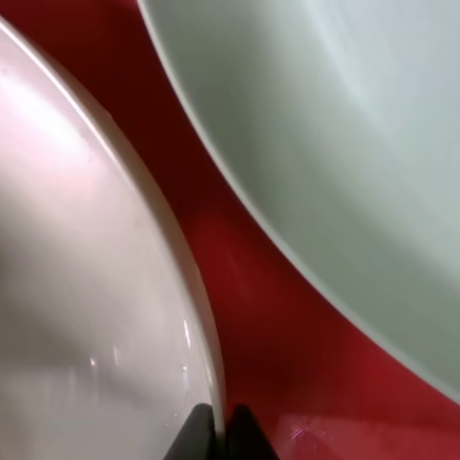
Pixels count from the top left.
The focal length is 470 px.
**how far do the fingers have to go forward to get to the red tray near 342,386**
0.006 metres

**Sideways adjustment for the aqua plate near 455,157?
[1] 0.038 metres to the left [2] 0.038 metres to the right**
[2]

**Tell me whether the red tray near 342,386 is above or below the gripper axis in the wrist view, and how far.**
0.005 metres up

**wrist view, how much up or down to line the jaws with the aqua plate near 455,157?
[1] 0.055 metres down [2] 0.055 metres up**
[2]

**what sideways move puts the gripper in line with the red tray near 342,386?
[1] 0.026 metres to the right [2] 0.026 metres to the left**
[1]

